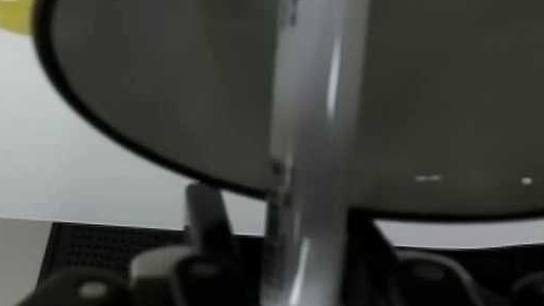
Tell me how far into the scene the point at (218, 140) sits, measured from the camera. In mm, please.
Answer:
Looks like 140 mm.
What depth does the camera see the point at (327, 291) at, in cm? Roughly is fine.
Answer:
Around 14 cm.
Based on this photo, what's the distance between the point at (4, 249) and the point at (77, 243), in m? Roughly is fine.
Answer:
Somewhere around 0.13 m.
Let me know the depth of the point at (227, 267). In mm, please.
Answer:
Estimated at 130 mm.
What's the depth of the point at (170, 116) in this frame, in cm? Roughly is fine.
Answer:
Approximately 13 cm.
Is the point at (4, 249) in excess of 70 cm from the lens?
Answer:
yes
